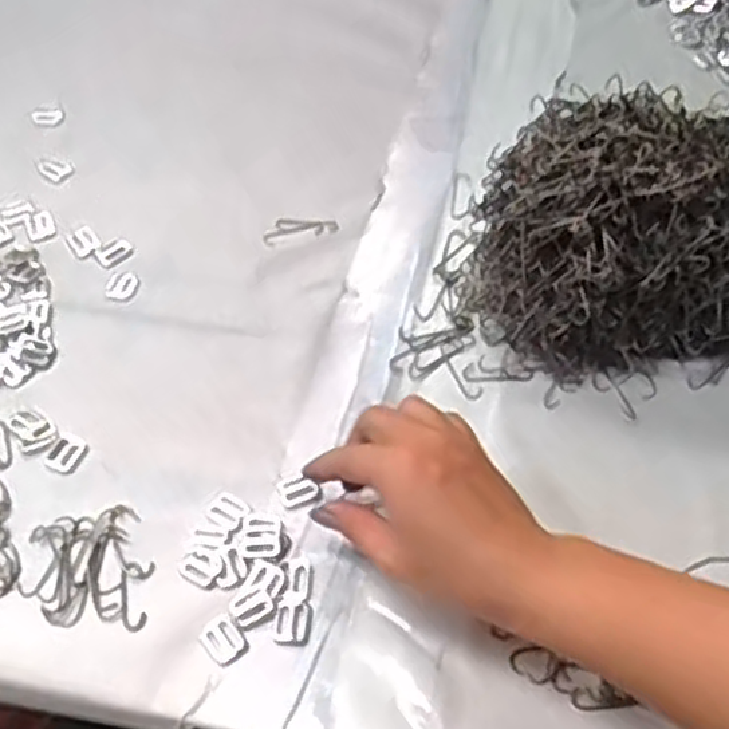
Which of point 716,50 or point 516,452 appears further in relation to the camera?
point 716,50

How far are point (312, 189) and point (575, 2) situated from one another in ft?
0.981

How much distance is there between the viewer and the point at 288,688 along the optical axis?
44.6 centimetres

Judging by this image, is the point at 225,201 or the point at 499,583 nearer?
the point at 499,583

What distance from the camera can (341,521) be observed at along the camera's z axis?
0.448 metres

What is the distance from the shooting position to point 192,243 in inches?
24.31

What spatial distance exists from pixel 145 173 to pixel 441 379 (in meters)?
0.273

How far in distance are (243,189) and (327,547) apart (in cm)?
28.6

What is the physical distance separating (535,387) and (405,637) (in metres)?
0.171

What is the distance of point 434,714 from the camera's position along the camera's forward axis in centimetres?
43.5

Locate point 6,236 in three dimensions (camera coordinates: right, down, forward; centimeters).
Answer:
(-24.3, -8.6, 62.9)

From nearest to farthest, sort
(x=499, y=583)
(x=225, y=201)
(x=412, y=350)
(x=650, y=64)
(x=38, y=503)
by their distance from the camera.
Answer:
(x=499, y=583) < (x=38, y=503) < (x=412, y=350) < (x=225, y=201) < (x=650, y=64)

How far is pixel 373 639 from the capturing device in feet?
1.502

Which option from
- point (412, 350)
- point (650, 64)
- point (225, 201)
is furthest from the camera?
point (650, 64)

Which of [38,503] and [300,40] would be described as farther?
[300,40]

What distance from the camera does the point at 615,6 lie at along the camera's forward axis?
774 mm

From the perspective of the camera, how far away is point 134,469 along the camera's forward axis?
0.519 metres

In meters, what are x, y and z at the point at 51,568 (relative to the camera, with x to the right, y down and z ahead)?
(-0.166, 0.108, 0.485)

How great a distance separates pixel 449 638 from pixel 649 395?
19.0cm

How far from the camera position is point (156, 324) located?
57.9 cm

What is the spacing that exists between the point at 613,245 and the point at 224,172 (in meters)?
0.289

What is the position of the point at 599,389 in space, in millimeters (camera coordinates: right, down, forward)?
(137, 15, 546)

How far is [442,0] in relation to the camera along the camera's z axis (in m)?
0.780
